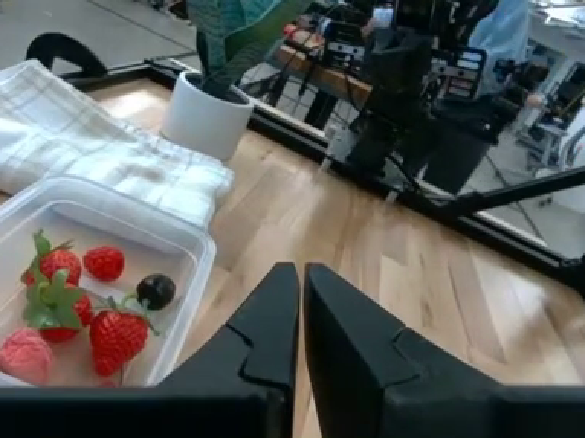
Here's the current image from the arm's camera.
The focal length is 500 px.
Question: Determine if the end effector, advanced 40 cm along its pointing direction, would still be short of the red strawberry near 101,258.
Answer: no

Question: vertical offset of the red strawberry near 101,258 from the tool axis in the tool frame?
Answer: down 9.5 cm

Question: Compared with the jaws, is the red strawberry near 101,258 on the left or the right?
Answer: left

